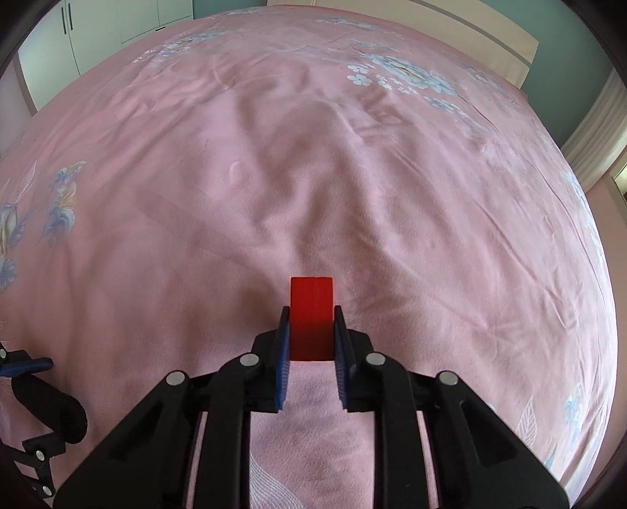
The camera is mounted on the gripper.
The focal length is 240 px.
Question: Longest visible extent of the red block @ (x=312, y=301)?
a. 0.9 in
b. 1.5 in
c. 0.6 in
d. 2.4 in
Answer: b

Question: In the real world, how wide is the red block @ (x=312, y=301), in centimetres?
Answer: 2.0 cm.

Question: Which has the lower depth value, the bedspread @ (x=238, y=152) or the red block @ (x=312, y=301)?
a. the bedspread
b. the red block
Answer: b

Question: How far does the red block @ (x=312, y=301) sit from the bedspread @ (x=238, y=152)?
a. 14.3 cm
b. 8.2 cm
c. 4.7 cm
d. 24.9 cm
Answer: a

